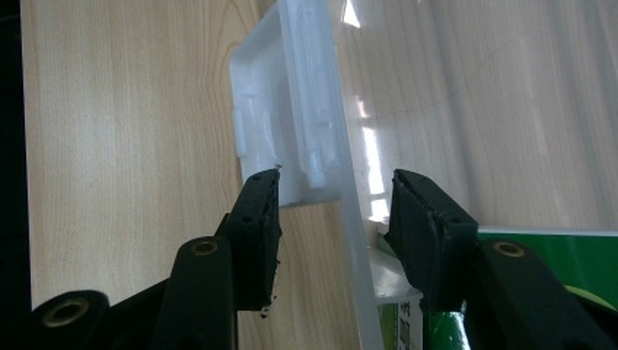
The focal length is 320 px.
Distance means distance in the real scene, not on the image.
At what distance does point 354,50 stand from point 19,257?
0.733 ft

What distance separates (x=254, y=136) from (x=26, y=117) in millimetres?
154

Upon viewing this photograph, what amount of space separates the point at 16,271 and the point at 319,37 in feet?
0.681

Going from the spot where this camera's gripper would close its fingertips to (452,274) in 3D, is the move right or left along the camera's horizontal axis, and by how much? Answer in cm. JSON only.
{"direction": "right", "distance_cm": 2.4}

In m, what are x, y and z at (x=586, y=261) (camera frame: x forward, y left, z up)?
(0.080, -0.071, -0.022)

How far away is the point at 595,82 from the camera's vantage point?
18.7 cm

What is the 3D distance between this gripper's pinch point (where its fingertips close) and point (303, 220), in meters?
0.068

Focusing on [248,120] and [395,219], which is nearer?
[395,219]

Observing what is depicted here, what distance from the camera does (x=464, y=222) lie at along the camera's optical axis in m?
0.069

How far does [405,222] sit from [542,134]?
0.483 ft

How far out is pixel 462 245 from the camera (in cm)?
6.9

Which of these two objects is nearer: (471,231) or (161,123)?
(471,231)

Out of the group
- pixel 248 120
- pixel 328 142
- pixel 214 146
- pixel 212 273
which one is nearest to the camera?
pixel 212 273

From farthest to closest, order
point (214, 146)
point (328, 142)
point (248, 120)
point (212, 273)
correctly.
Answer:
point (214, 146) → point (248, 120) → point (328, 142) → point (212, 273)

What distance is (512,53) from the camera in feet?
0.619

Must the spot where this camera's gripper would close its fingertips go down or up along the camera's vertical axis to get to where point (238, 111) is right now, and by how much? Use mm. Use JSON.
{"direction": "up", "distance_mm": 32}

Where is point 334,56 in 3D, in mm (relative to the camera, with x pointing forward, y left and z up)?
(86, -7, 32)

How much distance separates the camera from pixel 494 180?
0.588 feet

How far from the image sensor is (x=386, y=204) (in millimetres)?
177

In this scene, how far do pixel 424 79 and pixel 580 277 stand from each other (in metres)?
0.135

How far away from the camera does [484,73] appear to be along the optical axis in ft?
0.614

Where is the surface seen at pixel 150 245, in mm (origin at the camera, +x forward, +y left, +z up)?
(174, 87, -39)

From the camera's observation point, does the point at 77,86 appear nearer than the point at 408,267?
No

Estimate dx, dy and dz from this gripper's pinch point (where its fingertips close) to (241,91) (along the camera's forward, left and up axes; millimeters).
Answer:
(18, 36, 41)

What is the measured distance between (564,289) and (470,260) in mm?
17

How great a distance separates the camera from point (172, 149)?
181 mm

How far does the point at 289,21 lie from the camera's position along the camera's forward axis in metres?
0.088
